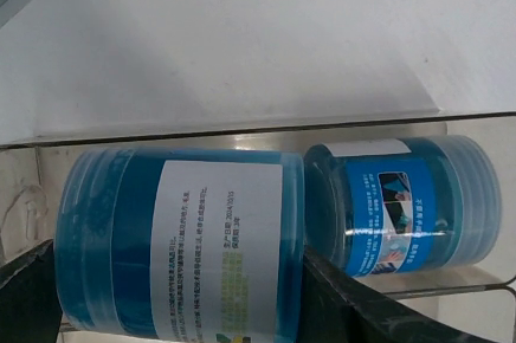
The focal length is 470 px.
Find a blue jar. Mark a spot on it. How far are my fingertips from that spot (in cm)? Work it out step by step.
Where the fingertips would meet: pixel (178, 254), depth ≈ 14.9 cm
Blue jar: pixel (178, 241), depth ≈ 11.8 cm
Forward = object depth − fingertip depth = 11.8 − 14.9 = -3.1 cm
Right of the fingertips ≈ 0.1 cm
Down from the fingertips ≈ -0.7 cm
Straight-line distance = √(forward² + right² + down²) = √((-3.1)² + 0.1² + (-0.7)²) = 3.2 cm
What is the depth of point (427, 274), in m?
0.22
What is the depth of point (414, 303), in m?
0.27
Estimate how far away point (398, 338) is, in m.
0.07
